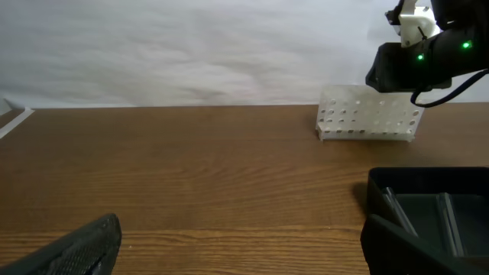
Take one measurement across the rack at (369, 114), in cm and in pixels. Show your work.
Real size: about 18.4 cm
Edges: (318, 112), (422, 114)
Size in pixels = sqrt((422 - 318)^2 + (114 - 112)^2) = 104 px
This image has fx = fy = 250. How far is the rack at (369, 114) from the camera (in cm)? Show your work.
Distance = focal length * real size / size in pixels = 250 * 18.4 / 104 = 44.2 cm
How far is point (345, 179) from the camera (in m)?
0.381
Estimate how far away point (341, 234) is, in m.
0.296
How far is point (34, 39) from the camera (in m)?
0.557
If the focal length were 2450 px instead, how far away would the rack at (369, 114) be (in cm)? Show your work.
Distance = focal length * real size / size in pixels = 2450 * 18.4 / 104 = 433.5 cm
